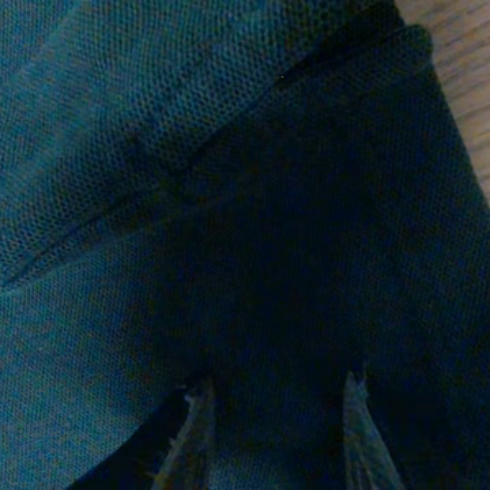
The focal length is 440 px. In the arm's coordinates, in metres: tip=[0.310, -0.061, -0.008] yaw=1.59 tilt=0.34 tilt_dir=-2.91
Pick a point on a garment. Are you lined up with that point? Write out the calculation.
Garment: at (165, 191)
Spot straight below the gripper: (280, 397)
Gap right in the picture: about -0.025 m
Gap up in the picture: about 0.046 m
Picture right, in the arm's axes = (cos(yaw), sin(yaw)) = (cos(1.59), sin(1.59)) = (-0.019, 1.000)
Picture up, in the arm's axes = (-sin(yaw), cos(yaw)) = (-1.000, -0.019)
Move = gap right * picture right + gap up * picture up = -0.025 * (-0.019, 1.000) + 0.046 * (-1.000, -0.019) = (-0.046, -0.026) m
Goal = tip + move = (0.310, -0.061) + (-0.046, -0.026) = (0.264, -0.087) m
Length of the move = sqrt((-0.046)^2 + (-0.026)^2) = 0.053 m
Lined up (within 0.02 m)? 0.053 >= 0.02, so no
